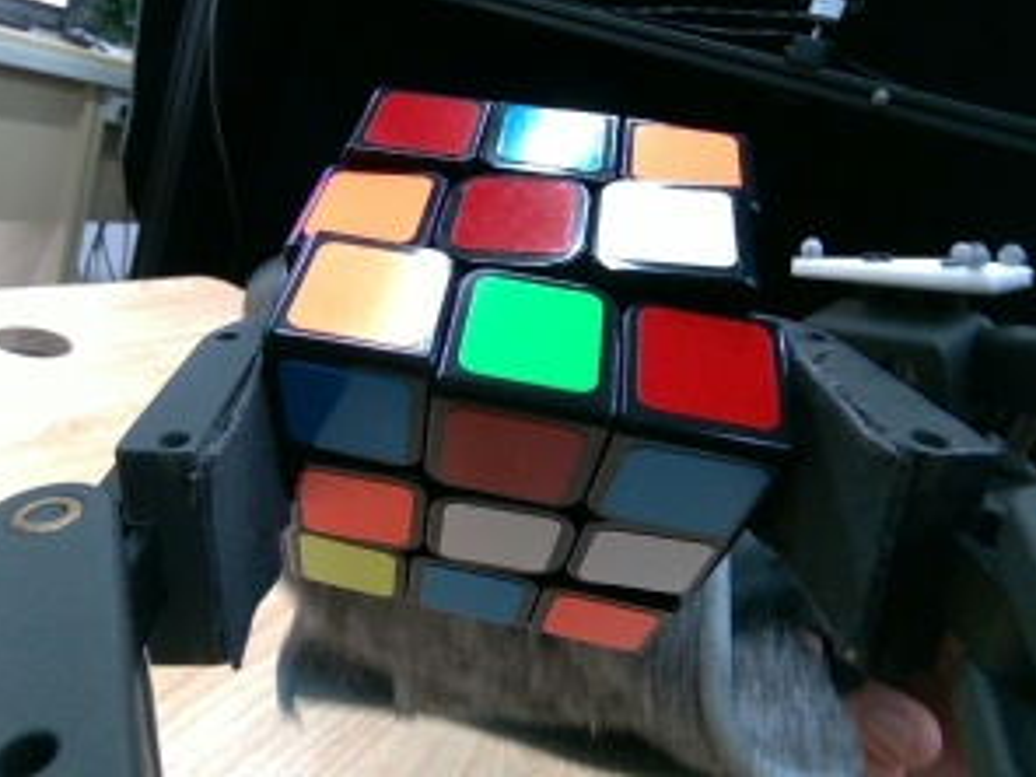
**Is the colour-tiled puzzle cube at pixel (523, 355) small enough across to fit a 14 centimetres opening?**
Yes.

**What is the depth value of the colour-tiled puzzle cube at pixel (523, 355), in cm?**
8.6

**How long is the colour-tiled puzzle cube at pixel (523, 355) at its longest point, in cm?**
8.5

